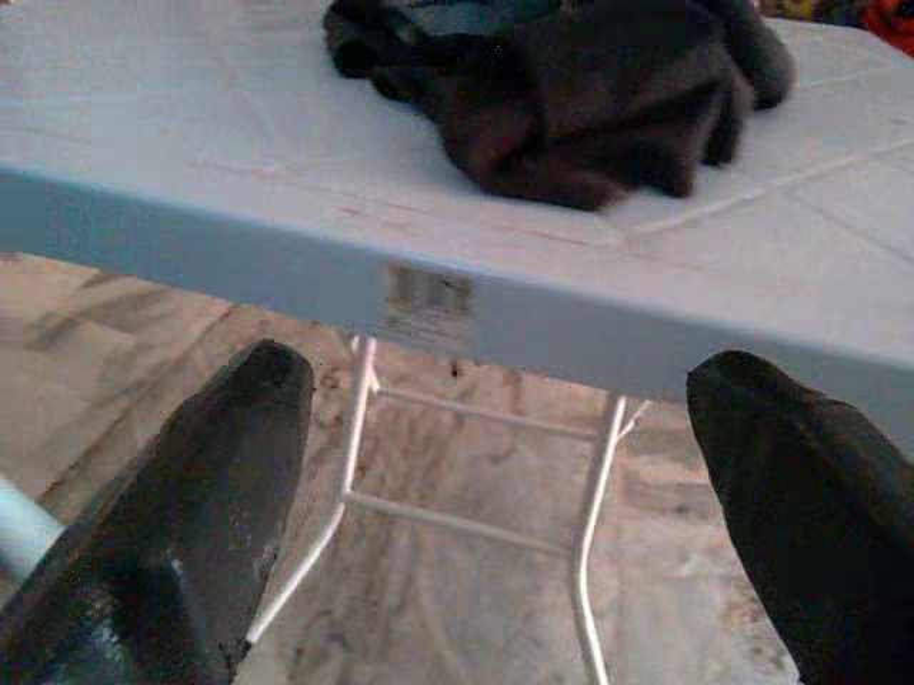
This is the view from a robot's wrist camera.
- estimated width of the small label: 1.2 inches.
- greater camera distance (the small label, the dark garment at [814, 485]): The small label.
